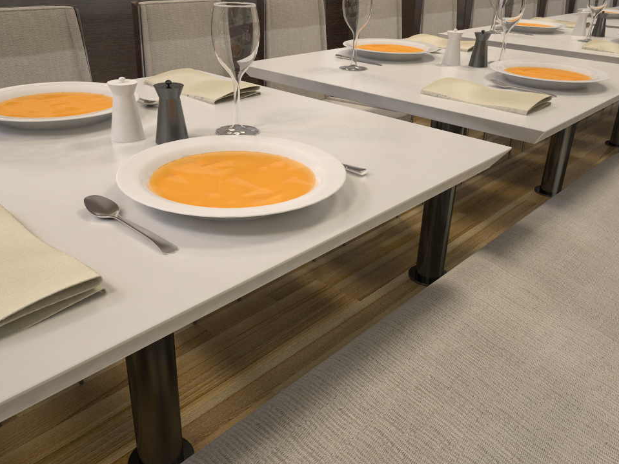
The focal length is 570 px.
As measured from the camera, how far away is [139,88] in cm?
137

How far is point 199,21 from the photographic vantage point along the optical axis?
200 centimetres

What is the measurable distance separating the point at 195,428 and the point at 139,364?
36cm

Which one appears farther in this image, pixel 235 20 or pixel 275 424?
pixel 235 20

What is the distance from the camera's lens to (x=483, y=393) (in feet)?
2.86

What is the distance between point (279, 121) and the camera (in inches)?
45.5

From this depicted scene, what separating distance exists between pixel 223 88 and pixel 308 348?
0.81m

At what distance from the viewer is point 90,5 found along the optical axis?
275 centimetres

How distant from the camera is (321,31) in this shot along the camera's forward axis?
8.12 ft

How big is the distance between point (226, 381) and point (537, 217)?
3.00ft

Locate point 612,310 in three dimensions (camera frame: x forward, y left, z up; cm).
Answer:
(112, -59, -15)

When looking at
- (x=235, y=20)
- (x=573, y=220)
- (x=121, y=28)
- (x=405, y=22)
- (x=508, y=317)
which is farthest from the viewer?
(x=405, y=22)

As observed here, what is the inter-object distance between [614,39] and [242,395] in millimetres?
2228

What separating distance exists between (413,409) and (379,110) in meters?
1.76

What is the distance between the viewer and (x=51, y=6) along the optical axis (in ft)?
5.40

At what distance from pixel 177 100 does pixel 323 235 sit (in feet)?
1.41

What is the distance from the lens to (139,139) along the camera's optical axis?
1.01m

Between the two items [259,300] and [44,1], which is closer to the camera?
[259,300]

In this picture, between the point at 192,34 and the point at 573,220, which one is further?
the point at 192,34

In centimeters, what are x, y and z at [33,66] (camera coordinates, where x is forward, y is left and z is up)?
(162, 79, 47)

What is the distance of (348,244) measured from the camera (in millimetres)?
2316

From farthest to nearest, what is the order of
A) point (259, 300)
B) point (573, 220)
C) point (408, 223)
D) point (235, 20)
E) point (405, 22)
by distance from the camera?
point (405, 22)
point (408, 223)
point (259, 300)
point (573, 220)
point (235, 20)

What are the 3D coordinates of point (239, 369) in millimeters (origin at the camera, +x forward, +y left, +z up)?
(1622, 198, -386)
